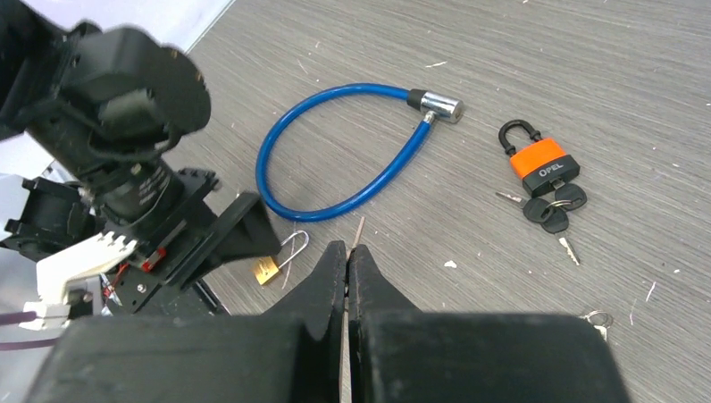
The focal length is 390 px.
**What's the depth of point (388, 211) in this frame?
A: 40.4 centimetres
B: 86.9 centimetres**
A: 40.4 centimetres

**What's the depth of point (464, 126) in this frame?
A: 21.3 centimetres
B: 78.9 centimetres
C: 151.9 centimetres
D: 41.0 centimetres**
D: 41.0 centimetres

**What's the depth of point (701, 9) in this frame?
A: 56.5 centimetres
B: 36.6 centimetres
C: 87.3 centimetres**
B: 36.6 centimetres

